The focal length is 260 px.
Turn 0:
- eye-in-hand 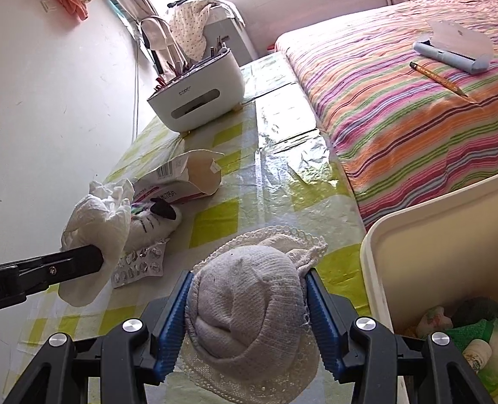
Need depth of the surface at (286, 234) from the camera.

0.131 m

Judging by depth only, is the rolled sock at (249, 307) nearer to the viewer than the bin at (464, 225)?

Yes

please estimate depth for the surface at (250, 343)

0.082 m

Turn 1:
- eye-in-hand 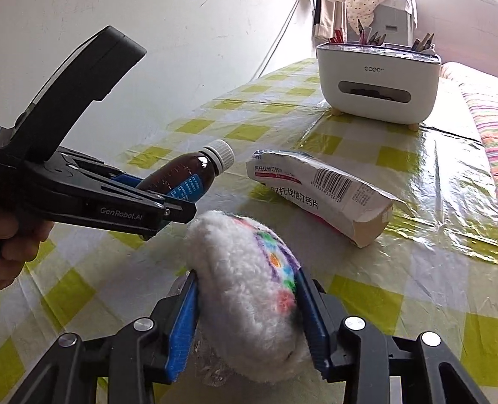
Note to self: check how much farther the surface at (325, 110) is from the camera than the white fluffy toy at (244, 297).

0.336 m

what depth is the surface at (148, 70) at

0.619 m

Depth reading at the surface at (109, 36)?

0.098 m

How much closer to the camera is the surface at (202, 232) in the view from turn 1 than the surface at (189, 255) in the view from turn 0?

0.130 m

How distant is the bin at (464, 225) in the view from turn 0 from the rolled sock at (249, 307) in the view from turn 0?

0.179 m

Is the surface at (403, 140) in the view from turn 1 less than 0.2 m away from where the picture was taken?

No

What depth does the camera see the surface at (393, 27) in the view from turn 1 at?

1.375 m

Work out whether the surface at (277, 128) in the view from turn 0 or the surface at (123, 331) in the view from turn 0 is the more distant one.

The surface at (277, 128) in the view from turn 0

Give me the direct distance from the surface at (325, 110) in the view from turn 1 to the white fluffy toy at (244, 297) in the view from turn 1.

0.415 m

